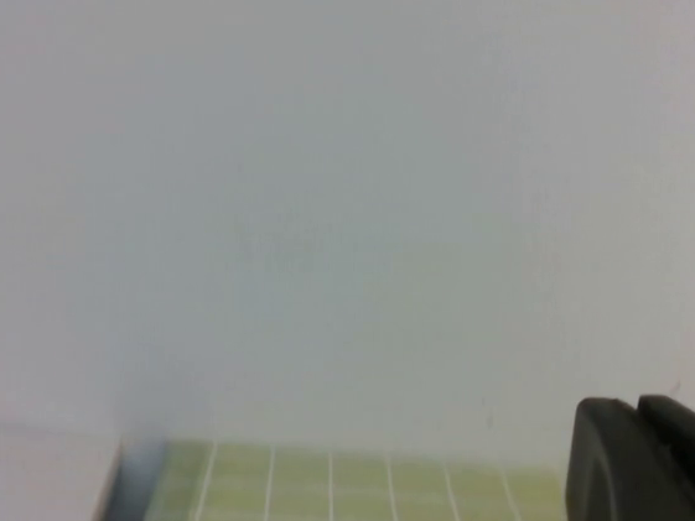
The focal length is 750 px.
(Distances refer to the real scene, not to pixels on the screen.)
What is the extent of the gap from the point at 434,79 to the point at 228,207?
7.26 inches

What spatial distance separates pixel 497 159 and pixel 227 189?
209mm

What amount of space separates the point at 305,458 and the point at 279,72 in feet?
1.099

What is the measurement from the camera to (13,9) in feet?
1.727

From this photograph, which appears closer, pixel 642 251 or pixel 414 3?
pixel 414 3

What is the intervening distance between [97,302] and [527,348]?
0.365 metres

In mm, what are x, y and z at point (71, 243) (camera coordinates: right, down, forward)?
(-218, -14, 594)

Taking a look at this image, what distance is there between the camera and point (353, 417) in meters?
0.674

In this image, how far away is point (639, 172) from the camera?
58.8 cm

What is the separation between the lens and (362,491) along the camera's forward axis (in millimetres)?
628

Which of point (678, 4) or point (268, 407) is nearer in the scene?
point (678, 4)

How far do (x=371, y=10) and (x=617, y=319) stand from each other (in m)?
0.330

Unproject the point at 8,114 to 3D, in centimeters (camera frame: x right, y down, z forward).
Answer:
(-24.8, -10.7, 55.4)

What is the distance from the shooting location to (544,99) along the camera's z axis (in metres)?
0.561

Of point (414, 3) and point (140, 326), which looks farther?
point (140, 326)

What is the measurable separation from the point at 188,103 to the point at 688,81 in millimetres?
368

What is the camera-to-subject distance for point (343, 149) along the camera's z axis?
573 mm

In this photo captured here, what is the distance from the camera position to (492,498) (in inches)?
25.26

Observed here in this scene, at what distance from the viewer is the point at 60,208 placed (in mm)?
582

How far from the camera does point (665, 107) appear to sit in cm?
56.9

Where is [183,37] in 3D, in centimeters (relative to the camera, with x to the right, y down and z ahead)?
(-11.6, -15.8, 53.6)
